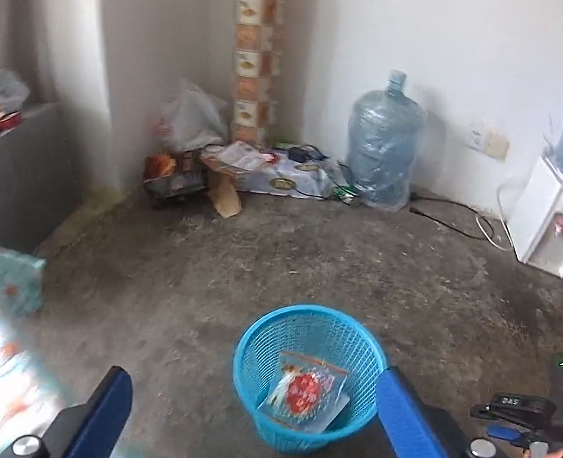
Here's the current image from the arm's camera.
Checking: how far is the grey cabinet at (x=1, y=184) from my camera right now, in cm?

79.3 cm

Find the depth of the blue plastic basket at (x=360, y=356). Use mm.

619 mm

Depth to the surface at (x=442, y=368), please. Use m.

0.800 m

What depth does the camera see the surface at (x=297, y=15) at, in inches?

48.2 in

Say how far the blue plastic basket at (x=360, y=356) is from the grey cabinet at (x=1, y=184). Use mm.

1001 mm

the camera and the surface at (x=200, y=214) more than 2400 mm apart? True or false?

false

